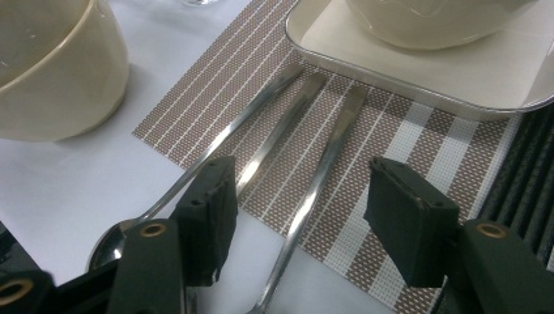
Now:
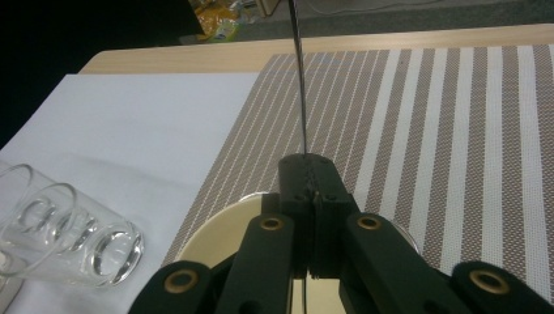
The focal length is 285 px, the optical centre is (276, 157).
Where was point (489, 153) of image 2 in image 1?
out of view
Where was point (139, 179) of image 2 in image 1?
out of view
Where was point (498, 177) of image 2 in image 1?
out of view
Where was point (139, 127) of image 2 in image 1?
out of view
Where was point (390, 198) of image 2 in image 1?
out of view
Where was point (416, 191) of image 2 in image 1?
out of view
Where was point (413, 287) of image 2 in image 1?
on the gripper
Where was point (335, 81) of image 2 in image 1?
out of view
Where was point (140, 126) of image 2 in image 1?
out of view
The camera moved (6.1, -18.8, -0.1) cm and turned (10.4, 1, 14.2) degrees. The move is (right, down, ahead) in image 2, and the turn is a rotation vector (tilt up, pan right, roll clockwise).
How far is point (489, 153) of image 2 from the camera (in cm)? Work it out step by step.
In image 1: out of view, so can't triangulate
Estimated depth ≈ 22.1 cm
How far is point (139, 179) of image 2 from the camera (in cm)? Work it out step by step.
In image 1: out of view, so can't triangulate
Estimated depth ≈ 33.1 cm
